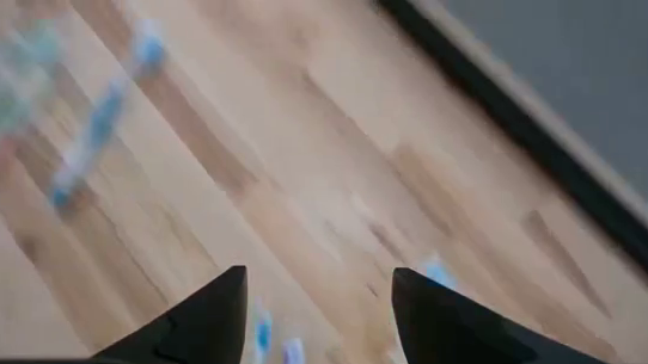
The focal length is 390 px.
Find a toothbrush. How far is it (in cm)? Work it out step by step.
Position in the image: (80, 159)
Opposite edges: (55, 206), (155, 36)
Span in the image = √((155 − 55)² + (206 − 36)²) = 197 px
Real span ≈ 18.8 cm
Distance = focal length × real span ÷ span in the image = 390 × 18.8 ÷ 197 = 37.2 cm
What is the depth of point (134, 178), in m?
0.35
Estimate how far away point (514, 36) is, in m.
0.37
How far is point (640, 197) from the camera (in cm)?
33.6
